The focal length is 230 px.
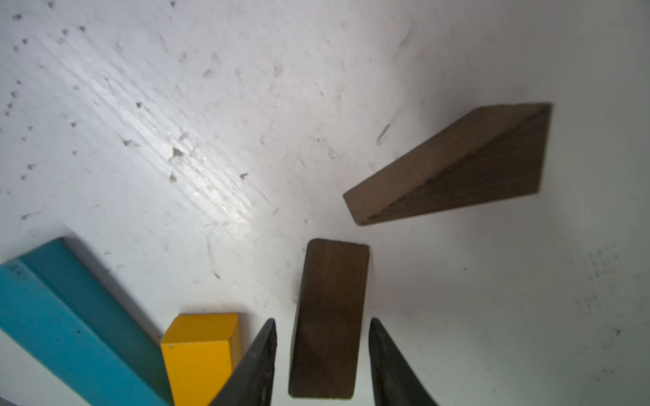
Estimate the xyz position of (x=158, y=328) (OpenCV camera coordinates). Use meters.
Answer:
(-0.082, 0.059, 0.113)

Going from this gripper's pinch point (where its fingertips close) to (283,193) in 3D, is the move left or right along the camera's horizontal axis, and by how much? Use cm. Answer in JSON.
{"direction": "left", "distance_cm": 1.7}

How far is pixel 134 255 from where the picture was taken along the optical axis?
3.90 inches

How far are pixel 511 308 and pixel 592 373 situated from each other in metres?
0.10

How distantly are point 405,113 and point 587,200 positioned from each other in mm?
103

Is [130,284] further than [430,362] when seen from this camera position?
No

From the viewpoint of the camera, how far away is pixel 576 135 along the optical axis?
0.324ft

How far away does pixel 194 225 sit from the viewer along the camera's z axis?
97mm

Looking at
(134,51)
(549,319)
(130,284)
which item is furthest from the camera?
(549,319)

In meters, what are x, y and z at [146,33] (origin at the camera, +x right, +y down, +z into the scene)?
(-0.058, -0.051, 0.075)

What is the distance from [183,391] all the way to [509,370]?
0.623ft

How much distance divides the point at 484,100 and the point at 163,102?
0.400 feet

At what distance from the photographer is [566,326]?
0.449 ft

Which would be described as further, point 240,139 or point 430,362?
point 430,362

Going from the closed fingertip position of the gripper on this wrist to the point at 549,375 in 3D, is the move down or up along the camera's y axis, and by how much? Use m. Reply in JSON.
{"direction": "down", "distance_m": 0.057}

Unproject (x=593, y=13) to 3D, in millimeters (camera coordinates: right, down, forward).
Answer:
(100, -65, 84)

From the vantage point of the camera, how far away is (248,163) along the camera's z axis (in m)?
0.09

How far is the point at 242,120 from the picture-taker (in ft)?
0.28

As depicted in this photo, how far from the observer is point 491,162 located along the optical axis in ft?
0.22

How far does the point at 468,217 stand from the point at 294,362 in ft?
0.31

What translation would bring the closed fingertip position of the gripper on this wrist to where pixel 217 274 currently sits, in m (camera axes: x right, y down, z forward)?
(-0.050, -0.019, 0.011)

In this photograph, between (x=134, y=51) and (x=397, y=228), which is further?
(x=397, y=228)

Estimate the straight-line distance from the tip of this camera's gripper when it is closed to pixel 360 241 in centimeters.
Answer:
3.9

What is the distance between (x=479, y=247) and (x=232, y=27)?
0.14 metres

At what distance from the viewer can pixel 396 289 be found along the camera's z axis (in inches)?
4.61

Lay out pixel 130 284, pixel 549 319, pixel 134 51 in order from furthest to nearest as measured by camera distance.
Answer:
1. pixel 549 319
2. pixel 130 284
3. pixel 134 51

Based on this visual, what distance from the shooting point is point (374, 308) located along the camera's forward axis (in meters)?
0.12
